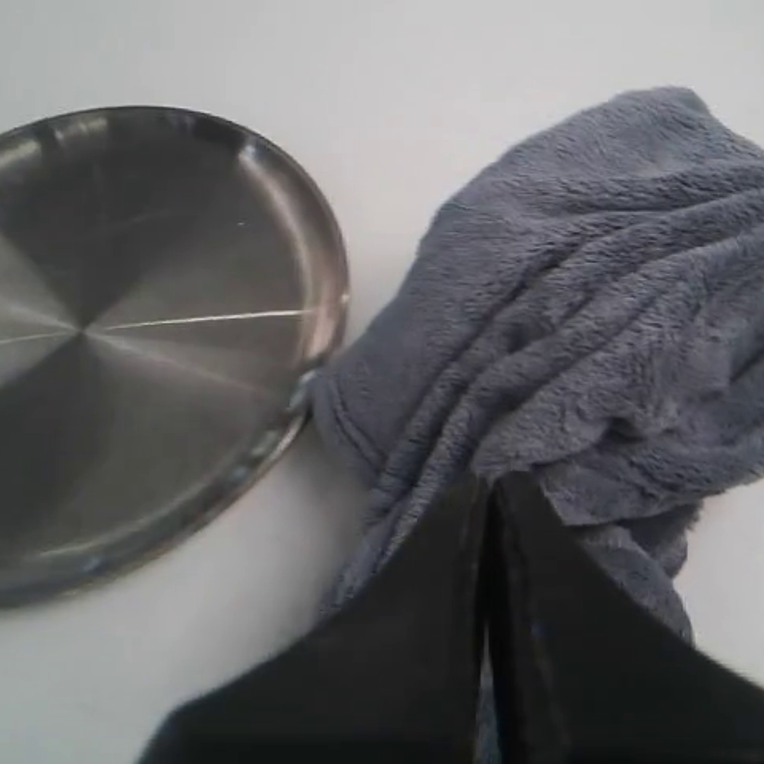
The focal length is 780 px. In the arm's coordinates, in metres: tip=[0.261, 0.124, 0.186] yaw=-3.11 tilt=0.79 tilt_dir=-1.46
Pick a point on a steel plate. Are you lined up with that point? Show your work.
Steel plate: pixel (159, 263)
Spot straight below the gripper: (513, 659)
Error right in the picture ~ -0.174 m
Error up in the picture ~ 0.184 m
Picture right, in the arm's axes = (cos(yaw), sin(yaw)) = (cos(-3.11), sin(-3.11)) = (-1.000, -0.032)
Picture up, in the arm's axes = (-sin(yaw), cos(yaw)) = (0.032, -1.000)
Move = error right * picture right + error up * picture up = -0.174 * (-1.000, -0.032) + 0.184 * (0.032, -1.000) = (0.180, -0.178) m
New position = tip + move = (0.261, 0.124) + (0.180, -0.178) = (0.441, -0.054) m
Length of the move = sqrt(0.180**2 + (-0.178)**2) = 0.253 m
Lined up (within 0.02 m)? 0.253 >= 0.02, so no
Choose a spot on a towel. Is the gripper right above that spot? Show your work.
Towel: pixel (602, 327)
Spot straight below the gripper: (513, 659)
Error right in the picture ~ 0.030 m
Error up in the picture ~ 0.086 m
Picture right, in the arm's axes = (cos(yaw), sin(yaw)) = (cos(-3.11), sin(-3.11)) = (-1.000, -0.032)
Picture up, in the arm's axes = (-sin(yaw), cos(yaw)) = (0.032, -1.000)
Move = error right * picture right + error up * picture up = 0.030 * (-1.000, -0.032) + 0.086 * (0.032, -1.000) = (-0.027, -0.087) m
New position = tip + move = (0.261, 0.124) + (-0.027, -0.087) = (0.234, 0.037) m
Length of the move = sqrt((-0.027)**2 + (-0.087)**2) = 0.091 m
Lined up (within 0.02 m)? 0.091 >= 0.02, so no
